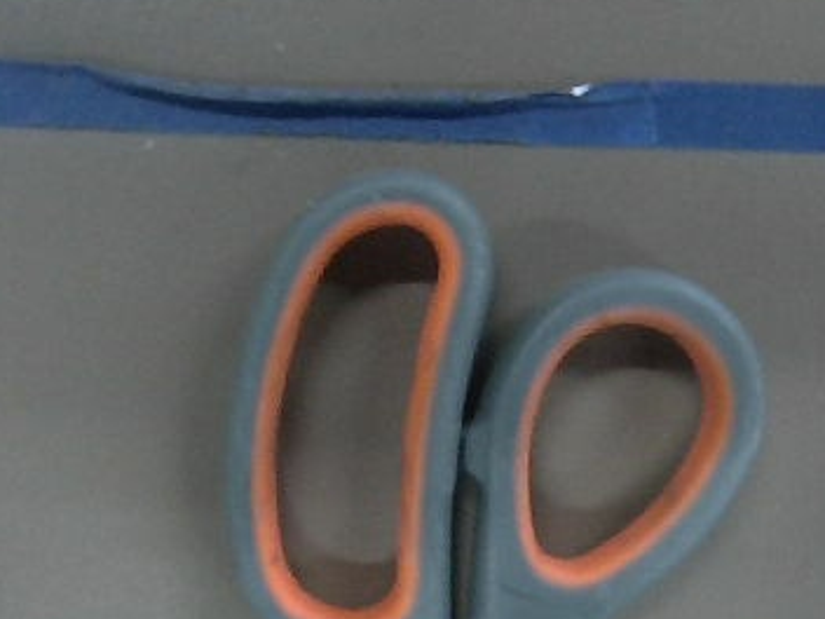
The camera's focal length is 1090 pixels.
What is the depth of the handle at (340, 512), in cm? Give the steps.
Physical size ≈ 3.4 cm
Endpoints: (230, 503), (450, 521)
Size in the image = √((450 − 230)² + (521 − 503)²) = 221 px
Depth = focal length × physical size ÷ size in the image = 1090 × 3.4 ÷ 221 = 16.8 cm
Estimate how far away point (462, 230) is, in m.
0.160
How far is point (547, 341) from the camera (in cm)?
16.2
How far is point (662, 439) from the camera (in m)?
0.171
